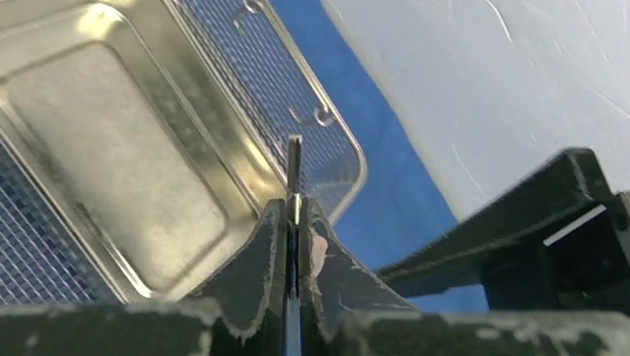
- For this image, determine the depth of pixel (20,64).
- about 312 mm
- Please tell me the depth of pixel (600,223) as seen from the camera.
- about 185 mm
- i need the depth for pixel (289,27)
- about 532 mm
- How far are pixel (302,212) and pixel (600,223) from each other?
- about 120 mm
- I want to know how far pixel (127,213) is from the camera.
- about 337 mm
